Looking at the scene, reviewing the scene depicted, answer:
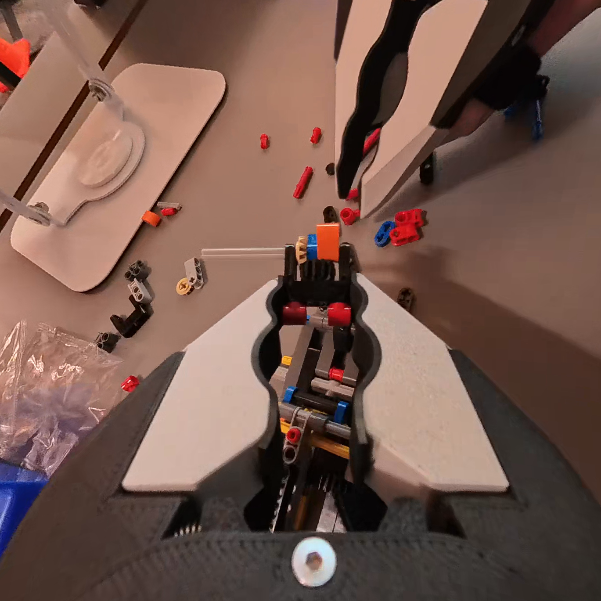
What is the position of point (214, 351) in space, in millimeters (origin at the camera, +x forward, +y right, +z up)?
(94, -22, -14)

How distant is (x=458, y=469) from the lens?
0.062m

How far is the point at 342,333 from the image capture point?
0.568 feet

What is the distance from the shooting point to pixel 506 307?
16.7 cm

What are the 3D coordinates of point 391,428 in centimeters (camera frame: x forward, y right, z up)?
(7.1, 1.9, -2.7)

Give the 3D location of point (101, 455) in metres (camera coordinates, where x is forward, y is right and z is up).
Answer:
(0.068, -0.038, -0.030)

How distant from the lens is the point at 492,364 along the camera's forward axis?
0.527ft

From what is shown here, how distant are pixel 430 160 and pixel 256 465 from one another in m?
0.201

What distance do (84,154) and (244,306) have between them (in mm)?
333

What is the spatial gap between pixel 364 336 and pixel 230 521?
5.8 cm

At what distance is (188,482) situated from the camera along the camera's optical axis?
0.062 metres

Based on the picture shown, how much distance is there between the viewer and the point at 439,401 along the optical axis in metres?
0.076

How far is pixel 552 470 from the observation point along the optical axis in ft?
0.200

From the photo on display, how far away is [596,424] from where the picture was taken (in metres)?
0.137

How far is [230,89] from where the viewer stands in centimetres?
31.8

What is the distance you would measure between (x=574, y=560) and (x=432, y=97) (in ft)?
0.504
